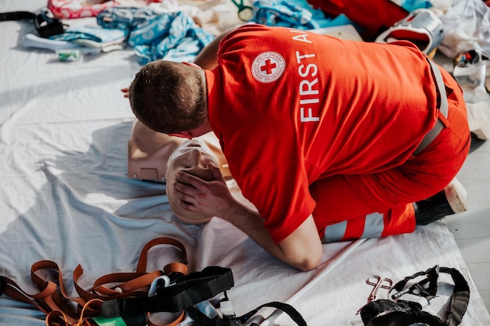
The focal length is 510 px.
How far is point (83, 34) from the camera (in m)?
2.578
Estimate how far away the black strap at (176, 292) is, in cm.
142.2
